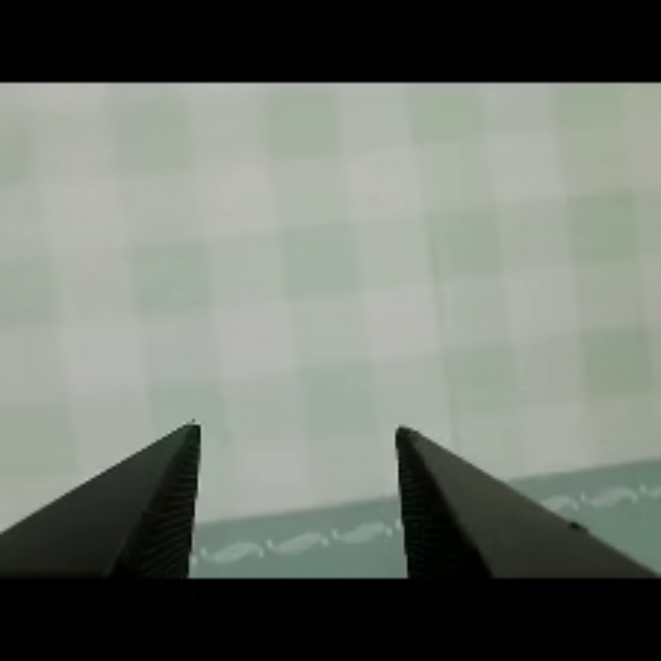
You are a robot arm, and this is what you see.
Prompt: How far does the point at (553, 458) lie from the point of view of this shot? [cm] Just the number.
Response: 38.6

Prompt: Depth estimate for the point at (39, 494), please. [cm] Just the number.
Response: 36.1

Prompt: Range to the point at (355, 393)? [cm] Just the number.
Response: 37.4

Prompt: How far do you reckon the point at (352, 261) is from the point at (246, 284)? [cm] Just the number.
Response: 5.7

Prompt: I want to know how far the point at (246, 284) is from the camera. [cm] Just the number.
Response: 36.7

